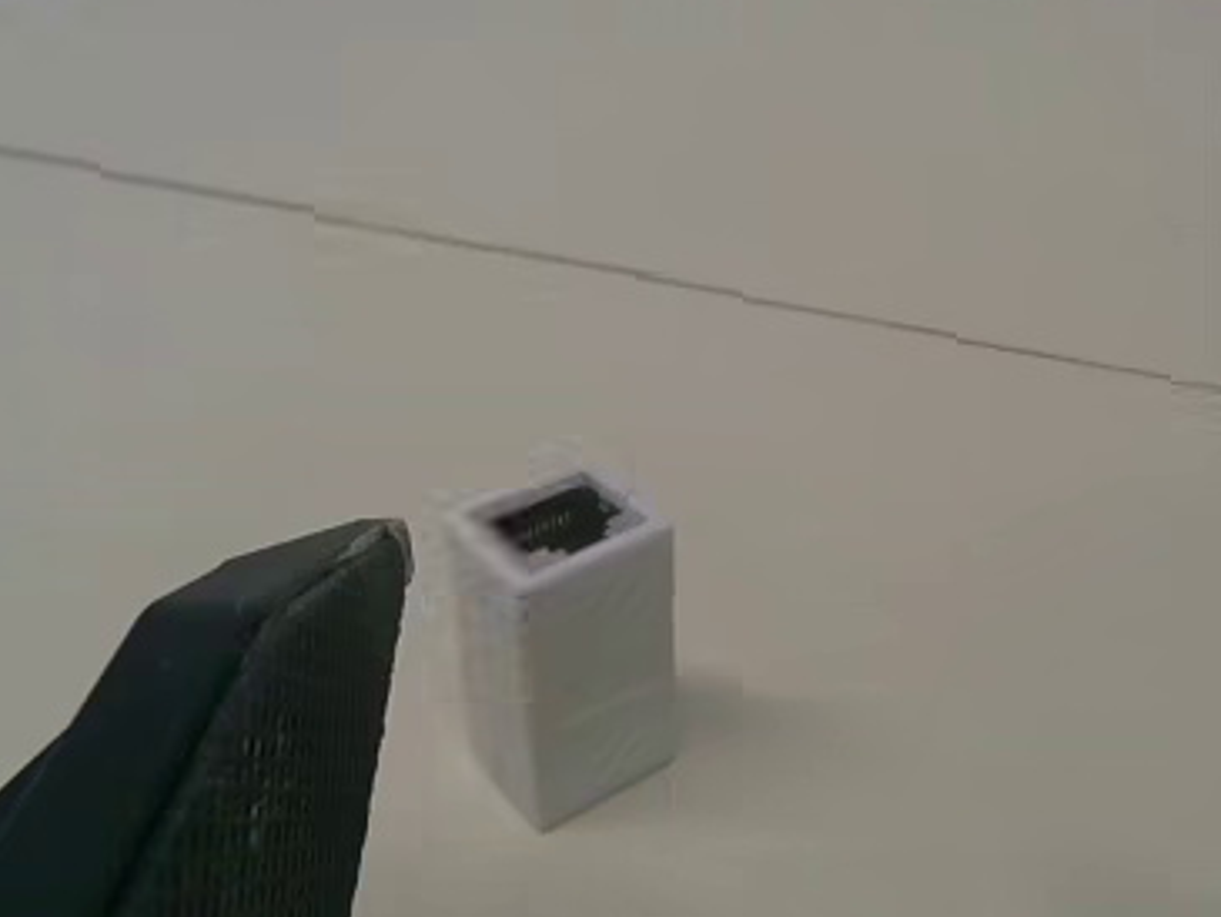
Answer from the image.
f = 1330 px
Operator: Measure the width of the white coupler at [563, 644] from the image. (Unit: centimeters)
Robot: around 2.5 cm
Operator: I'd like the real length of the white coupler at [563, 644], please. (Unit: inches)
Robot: around 1.6 in
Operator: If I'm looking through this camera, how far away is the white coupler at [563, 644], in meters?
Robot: around 0.149 m
